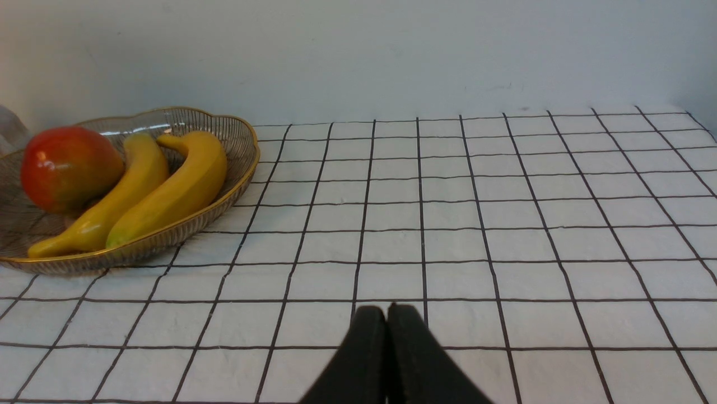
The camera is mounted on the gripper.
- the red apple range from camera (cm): 41.4
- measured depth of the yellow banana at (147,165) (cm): 45.4
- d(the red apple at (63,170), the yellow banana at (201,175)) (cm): 10.6
